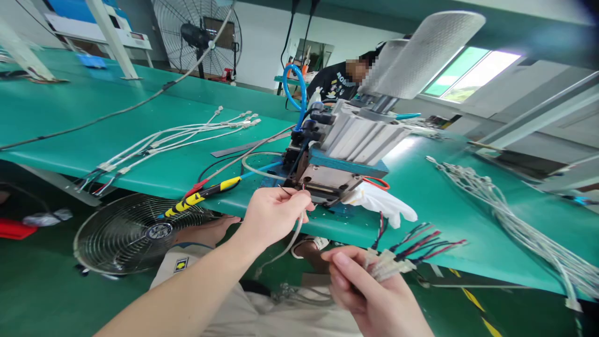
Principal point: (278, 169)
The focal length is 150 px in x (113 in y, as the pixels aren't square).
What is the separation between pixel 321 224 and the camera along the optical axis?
246mm

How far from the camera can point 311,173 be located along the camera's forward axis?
0.621ft

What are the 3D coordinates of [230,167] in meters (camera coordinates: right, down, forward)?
(-0.107, -0.005, 0.327)

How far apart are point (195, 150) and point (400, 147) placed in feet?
3.20

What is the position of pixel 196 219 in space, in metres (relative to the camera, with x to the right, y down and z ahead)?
(-0.383, 0.307, 0.683)

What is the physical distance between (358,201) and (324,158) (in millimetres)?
126

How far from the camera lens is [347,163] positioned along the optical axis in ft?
0.49

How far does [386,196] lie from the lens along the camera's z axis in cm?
21.8

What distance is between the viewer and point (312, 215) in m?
0.26

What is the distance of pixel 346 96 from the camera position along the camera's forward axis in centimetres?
122.0

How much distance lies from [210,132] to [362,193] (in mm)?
443

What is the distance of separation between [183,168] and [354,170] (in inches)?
11.96

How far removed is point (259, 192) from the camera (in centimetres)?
19.1

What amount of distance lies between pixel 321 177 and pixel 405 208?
0.15 meters

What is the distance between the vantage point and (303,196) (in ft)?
0.60

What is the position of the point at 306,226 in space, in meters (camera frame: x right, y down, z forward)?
(0.043, 0.121, 0.239)

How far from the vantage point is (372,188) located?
221mm
